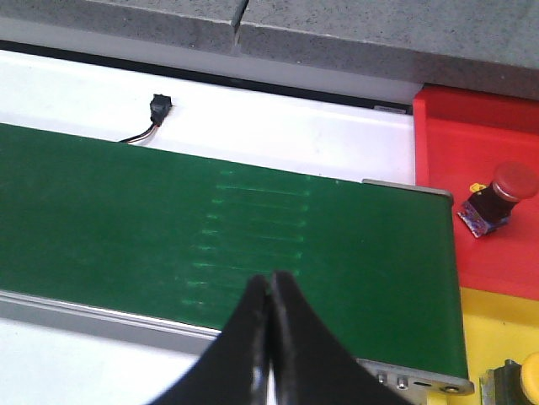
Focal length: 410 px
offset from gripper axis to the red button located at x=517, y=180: 211 mm to the right and 46 mm down.
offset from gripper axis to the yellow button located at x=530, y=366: 168 mm to the right and 131 mm down.
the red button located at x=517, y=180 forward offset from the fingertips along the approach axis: 246 mm.
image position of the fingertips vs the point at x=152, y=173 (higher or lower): Lower.
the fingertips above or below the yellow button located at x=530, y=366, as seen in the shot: Above.
